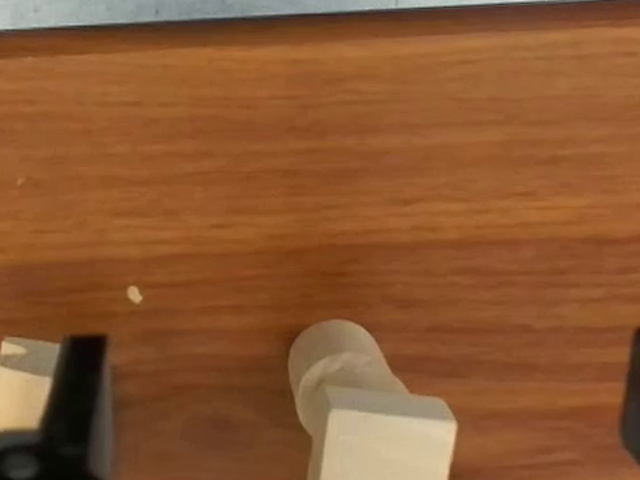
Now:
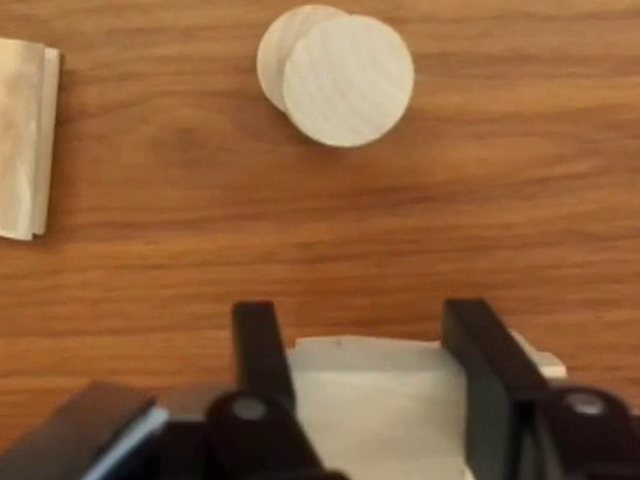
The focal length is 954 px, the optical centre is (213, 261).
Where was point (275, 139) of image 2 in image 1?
[300, 429]
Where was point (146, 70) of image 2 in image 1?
[183, 367]
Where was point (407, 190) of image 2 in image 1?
hidden
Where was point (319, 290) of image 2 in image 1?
out of view
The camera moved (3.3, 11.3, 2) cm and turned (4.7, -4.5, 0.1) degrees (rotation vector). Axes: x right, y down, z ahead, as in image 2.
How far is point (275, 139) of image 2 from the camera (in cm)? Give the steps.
In image 1: (300, 429)
Lens distortion: small
With the camera's turn undone = (300, 429) rotated by (-4.7, 4.5, -0.1) degrees = (379, 513)
Shift in y = 513 - 139 = 374 px
Pixels from centre = 513 - 261 = 252 px
Depth = (focal length · move down - pixels from centre · move ahead) / shift = (954 · 11.3 - 252 · 2) / 374 = (10780.2 - 504) / 374 = 10276.2 / 374 = 27.5 cm
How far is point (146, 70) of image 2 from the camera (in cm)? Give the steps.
In image 1: (183, 367)
Lens distortion: small
With the camera's turn undone = (183, 367) rotated by (-4.7, 4.5, -0.1) degrees = (258, 447)
Shift in y = 447 - 70 = 377 px
Pixels from centre = 447 - 261 = 186 px
Depth = (focal length · move down - pixels from centre · move ahead) / shift = (954 · 11.3 - 186 · 2) / 377 = (10780.2 - 372) / 377 = 10408.2 / 377 = 27.6 cm
